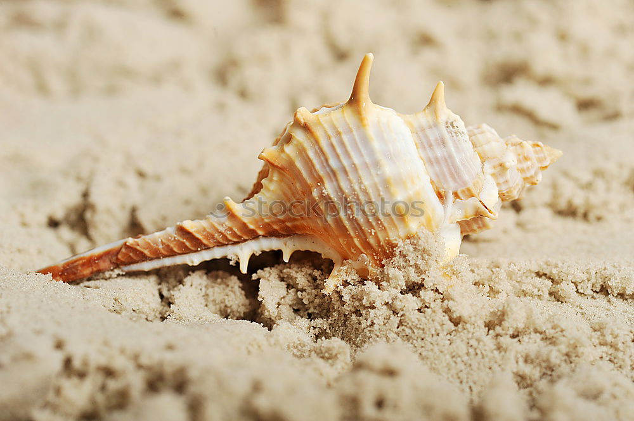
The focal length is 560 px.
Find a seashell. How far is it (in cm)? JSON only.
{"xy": [347, 190], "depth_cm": 9.4}
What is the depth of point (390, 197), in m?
0.093
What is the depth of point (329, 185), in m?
0.094
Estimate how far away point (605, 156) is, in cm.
13.0
